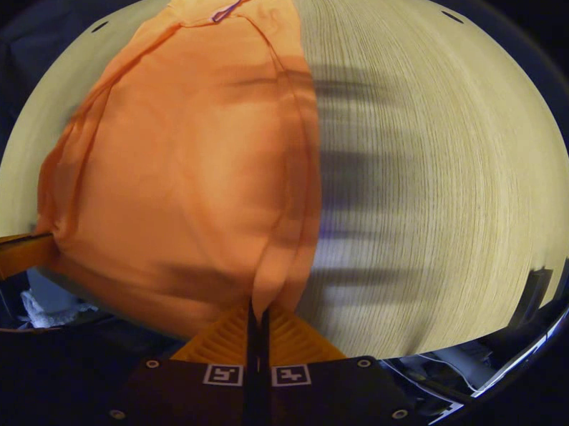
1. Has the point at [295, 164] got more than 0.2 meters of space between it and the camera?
No.
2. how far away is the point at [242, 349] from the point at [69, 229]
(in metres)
Approx. 0.19 meters.
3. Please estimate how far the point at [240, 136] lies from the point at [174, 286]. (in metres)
Approx. 0.12 meters.
